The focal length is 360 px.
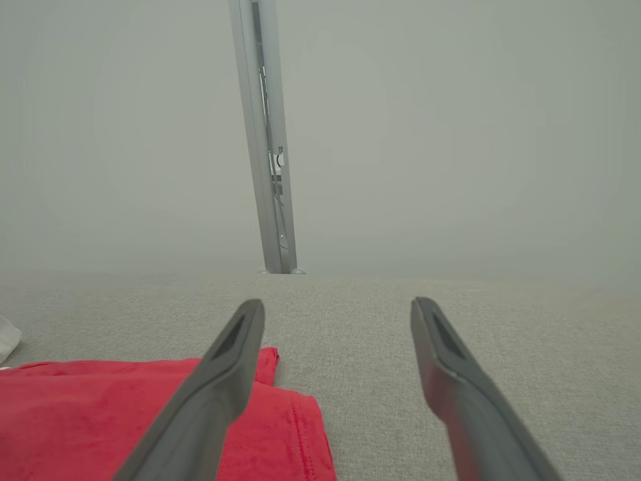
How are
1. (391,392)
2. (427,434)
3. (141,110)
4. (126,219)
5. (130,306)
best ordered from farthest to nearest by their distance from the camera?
1. (126,219)
2. (141,110)
3. (130,306)
4. (391,392)
5. (427,434)

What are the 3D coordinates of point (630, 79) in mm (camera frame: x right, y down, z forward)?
(500, -260, 580)

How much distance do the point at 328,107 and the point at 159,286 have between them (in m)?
0.432

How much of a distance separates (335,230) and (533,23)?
477mm

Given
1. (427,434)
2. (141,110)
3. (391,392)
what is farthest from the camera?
(141,110)

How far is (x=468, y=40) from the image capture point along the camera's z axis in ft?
2.000

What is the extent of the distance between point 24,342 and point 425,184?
63.4 centimetres

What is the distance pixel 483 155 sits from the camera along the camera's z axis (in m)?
0.661

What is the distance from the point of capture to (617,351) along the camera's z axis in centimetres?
30.4

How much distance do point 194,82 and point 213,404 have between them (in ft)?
2.427

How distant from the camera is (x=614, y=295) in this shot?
0.414m

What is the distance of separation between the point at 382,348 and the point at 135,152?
68.3 cm

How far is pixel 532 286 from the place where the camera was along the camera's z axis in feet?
1.446

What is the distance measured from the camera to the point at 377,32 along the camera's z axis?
0.633m

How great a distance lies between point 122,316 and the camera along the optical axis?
391mm

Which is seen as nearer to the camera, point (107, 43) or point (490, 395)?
point (490, 395)

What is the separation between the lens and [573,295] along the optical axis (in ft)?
1.356

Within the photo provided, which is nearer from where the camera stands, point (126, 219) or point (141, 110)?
point (141, 110)

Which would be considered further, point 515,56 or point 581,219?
point 581,219

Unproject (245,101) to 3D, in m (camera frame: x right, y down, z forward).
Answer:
(-0.138, -0.254, 0.701)

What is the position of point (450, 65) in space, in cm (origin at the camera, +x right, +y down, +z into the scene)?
(21.6, -29.0, 62.7)

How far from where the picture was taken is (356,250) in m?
0.771

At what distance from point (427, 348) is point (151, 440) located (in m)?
0.060
